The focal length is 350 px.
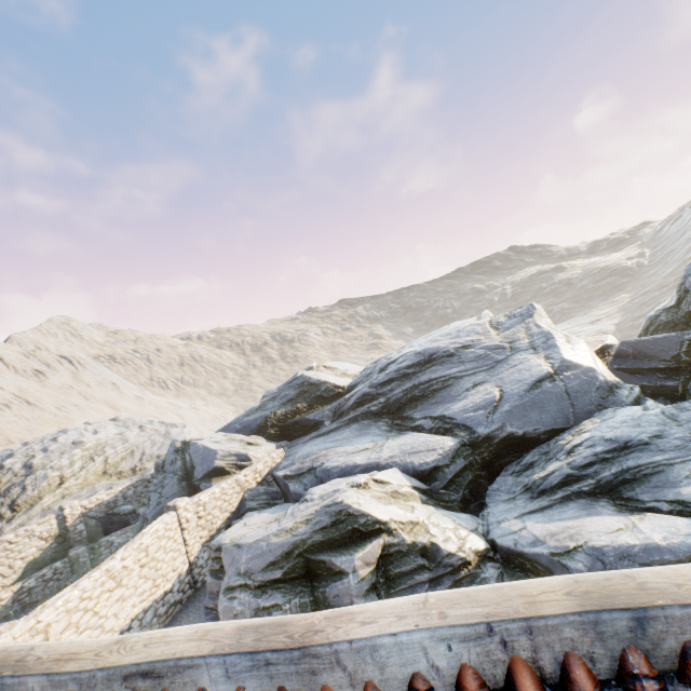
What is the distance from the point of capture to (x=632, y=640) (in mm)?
1198

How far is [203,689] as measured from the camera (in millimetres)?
1483

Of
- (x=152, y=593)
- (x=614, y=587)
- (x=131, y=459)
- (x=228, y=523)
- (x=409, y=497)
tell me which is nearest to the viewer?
(x=614, y=587)

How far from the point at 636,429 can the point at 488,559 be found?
17.7 feet

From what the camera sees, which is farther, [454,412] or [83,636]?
[454,412]

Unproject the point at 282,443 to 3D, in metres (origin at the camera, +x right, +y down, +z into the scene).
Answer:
(-3.69, 5.70, 20.17)

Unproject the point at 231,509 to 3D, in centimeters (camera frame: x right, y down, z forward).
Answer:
(-492, 707, 1494)

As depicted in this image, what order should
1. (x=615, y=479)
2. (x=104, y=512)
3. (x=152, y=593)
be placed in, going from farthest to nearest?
1. (x=104, y=512)
2. (x=152, y=593)
3. (x=615, y=479)

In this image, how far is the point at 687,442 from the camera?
8.41 meters

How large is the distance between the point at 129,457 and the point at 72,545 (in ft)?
28.7

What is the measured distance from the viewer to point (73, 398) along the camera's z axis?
212 feet

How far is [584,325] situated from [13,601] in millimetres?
96468

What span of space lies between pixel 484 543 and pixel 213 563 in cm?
817

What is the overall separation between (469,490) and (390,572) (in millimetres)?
4790

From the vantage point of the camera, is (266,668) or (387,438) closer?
(266,668)

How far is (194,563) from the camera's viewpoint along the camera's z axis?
42.4 ft

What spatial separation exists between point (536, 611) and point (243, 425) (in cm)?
2138

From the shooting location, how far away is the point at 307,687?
55.2 inches

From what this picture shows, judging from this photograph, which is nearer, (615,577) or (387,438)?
(615,577)

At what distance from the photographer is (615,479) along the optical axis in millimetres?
8625

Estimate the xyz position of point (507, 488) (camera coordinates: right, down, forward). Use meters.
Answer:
(5.13, 4.52, 10.91)

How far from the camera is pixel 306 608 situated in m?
8.05

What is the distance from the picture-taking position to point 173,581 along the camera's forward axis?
11.9 m
